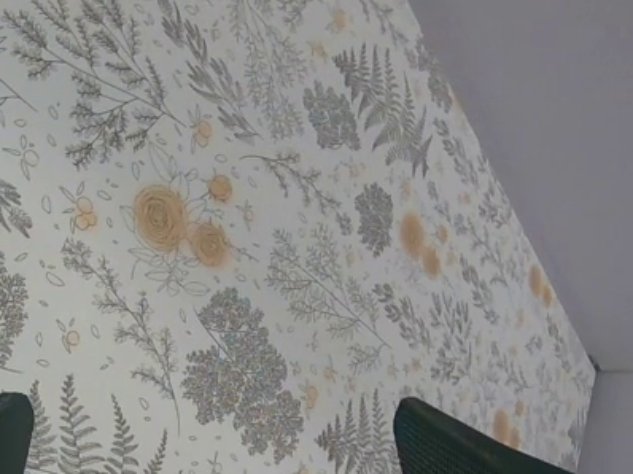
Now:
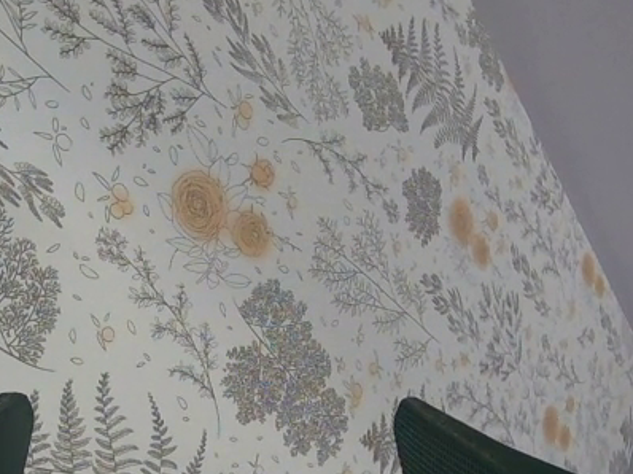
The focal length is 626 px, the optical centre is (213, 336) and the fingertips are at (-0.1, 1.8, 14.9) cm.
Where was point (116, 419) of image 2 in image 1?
[81, 418]
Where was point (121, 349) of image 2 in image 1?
[85, 352]
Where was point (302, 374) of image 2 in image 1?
[259, 377]
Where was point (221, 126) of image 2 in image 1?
[181, 144]
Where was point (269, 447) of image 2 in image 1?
[227, 446]
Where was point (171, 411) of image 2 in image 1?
[133, 411]
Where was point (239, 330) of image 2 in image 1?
[198, 335]
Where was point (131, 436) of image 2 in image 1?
[94, 434]
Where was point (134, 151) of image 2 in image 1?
[98, 167]
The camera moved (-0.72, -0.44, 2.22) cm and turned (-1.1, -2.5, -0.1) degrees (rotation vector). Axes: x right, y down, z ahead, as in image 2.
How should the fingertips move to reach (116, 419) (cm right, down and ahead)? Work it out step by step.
Match in image 1: (81, 418)
Lens distortion: small
Corrected for the turn = (81, 418) rotated by (1.1, 2.5, 0.1) degrees = (109, 405)
Parallax in y = 405 - 419 = -14 px
Pixels from centre = 405 - 336 = 69 px
Depth = (focal length * move down - pixels from centre * move ahead) / parallax = (626 * (-0.44) - 69 * 2.22) / (-14) = (-275.44 - 153.18) / (-14) = -428.62 / (-14) = 30.6 cm
Right of the camera = (x - centre x) * depth / focal length = (116 - 213) * 30.6 / 626 = -4.7 cm
Down from the camera = (y - centre y) * depth / focal length = (419 - 336) * 30.6 / 626 = 4.1 cm
From the fingertips = (right, down, depth) - fingertips = (-4.7, 4.1, 30.6) - (-0.1, 1.8, 14.9) = (-4.6, 2.3, 15.7) cm
Between the fingers? no
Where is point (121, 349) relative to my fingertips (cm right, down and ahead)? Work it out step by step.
Match in image 1: (85, 352)
Lens distortion: small
Corrected for the turn = (85, 352) rotated by (1.1, 2.5, 0.1) degrees = (113, 340)
Parallax in y = 340 - 349 = -9 px, too small to triangulate
Depth by eye: about 31.4 cm
Right of the camera = (x - centre x) * depth / focal length = (121 - 213) * 31.4 / 626 = -4.6 cm
Down from the camera = (y - centre y) * depth / focal length = (349 - 336) * 31.4 / 626 = 0.7 cm
From the fingertips = (right, down, depth) - fingertips = (-4.6, 0.7, 31.4) - (-0.1, 1.8, 14.9) = (-4.5, -1.1, 16.5) cm
Between the fingers? no
